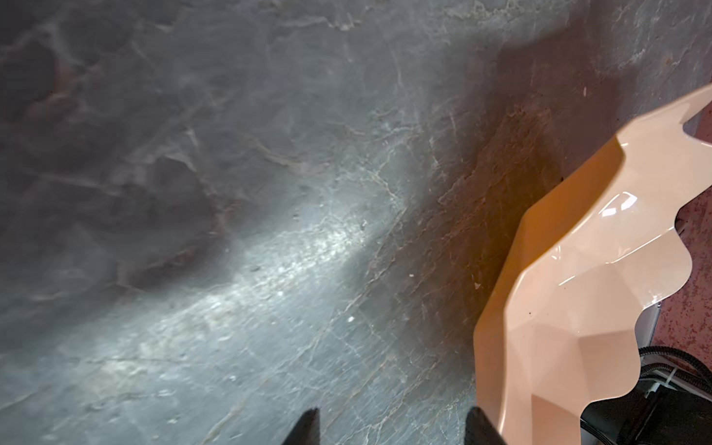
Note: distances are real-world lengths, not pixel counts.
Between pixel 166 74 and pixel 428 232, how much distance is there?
0.12 metres

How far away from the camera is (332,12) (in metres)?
0.11

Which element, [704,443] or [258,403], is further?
[704,443]

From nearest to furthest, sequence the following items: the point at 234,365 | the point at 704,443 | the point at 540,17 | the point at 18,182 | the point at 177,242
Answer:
the point at 18,182 → the point at 177,242 → the point at 234,365 → the point at 540,17 → the point at 704,443

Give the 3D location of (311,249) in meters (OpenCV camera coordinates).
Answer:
(-0.017, 0.011, 0.136)

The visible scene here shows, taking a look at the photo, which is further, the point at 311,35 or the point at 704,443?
the point at 704,443

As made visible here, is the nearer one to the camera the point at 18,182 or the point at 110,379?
the point at 18,182

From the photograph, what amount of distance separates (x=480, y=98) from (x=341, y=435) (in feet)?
0.60

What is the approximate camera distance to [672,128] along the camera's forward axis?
168 mm

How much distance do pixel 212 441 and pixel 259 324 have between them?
0.05m

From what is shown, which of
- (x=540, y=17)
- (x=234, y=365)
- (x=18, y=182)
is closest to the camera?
(x=18, y=182)

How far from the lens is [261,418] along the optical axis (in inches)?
5.80

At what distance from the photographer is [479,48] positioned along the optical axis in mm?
150

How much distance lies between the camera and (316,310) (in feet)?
0.48

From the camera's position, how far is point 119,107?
9.5 centimetres

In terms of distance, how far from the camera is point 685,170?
20.0cm

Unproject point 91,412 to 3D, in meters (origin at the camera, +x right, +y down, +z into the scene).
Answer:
(-0.083, 0.057, 0.112)

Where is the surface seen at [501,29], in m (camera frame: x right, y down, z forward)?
(0.070, -0.085, 0.153)

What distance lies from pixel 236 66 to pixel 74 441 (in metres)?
0.12

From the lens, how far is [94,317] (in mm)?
106

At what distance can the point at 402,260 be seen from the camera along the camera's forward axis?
6.45 inches

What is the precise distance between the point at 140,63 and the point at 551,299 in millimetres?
292

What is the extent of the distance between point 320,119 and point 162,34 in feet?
0.16
